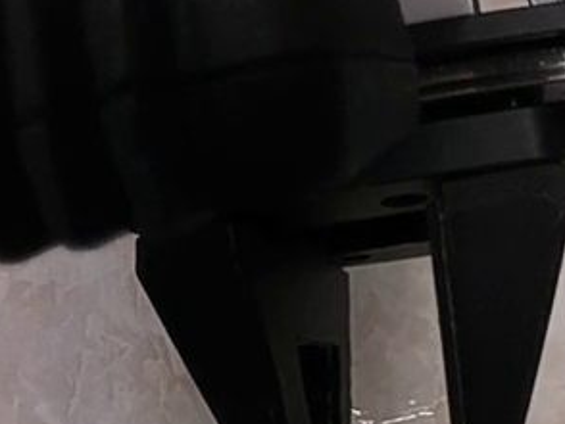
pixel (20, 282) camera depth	38.1 cm
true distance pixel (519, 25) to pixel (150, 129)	8.5 cm
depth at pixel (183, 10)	3.2 cm
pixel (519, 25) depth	10.0 cm
